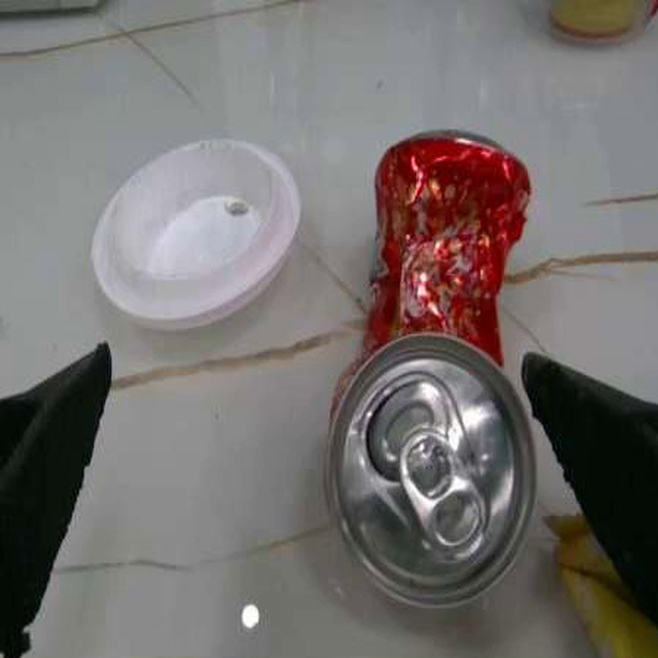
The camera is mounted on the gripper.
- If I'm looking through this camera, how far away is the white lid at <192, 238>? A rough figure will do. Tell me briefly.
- Estimated at 23 cm.
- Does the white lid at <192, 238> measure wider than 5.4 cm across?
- Yes.
